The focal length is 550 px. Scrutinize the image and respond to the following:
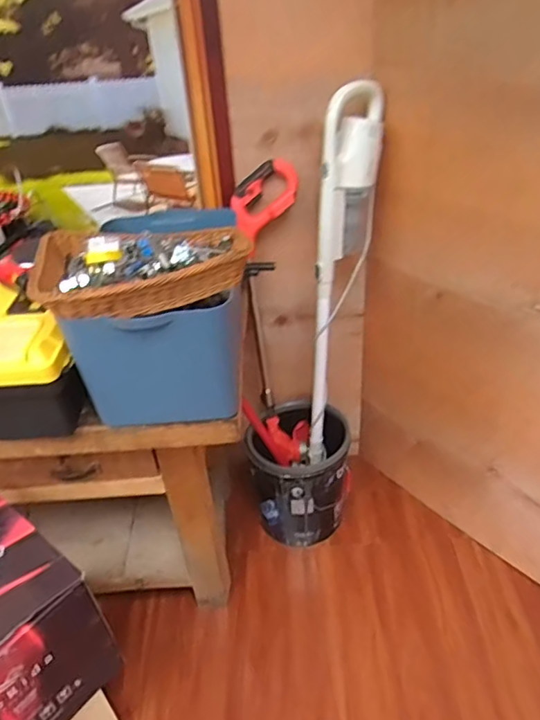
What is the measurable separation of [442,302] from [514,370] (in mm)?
236

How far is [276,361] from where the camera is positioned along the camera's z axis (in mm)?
1718

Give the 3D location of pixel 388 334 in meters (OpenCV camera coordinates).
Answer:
(0.338, -0.072, 1.564)

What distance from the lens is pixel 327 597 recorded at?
154.4 cm

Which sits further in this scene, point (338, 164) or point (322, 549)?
point (322, 549)

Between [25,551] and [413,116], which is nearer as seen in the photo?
[25,551]

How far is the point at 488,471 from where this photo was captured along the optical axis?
4.943ft

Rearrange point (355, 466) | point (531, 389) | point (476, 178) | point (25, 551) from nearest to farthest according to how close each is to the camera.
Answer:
point (25, 551) < point (476, 178) < point (531, 389) < point (355, 466)

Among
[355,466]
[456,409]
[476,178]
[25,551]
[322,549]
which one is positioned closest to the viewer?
[25,551]

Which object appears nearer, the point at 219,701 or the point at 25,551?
the point at 25,551

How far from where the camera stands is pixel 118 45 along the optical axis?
1.176 meters

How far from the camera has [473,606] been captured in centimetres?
147.6

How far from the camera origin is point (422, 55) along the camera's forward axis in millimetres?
1080

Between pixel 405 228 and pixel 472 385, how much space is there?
0.446 meters

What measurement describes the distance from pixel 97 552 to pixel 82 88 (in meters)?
1.178

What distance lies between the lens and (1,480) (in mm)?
1169

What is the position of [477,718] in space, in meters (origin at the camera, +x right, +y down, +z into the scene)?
(0.487, 0.844, 1.283)

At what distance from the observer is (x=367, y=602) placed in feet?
4.969

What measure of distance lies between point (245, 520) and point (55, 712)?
31.99 inches

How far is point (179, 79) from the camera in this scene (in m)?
1.216

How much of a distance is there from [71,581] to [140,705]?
60.5cm

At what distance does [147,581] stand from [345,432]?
0.679 metres

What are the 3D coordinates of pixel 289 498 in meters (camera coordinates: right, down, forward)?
(0.053, 0.384, 1.517)
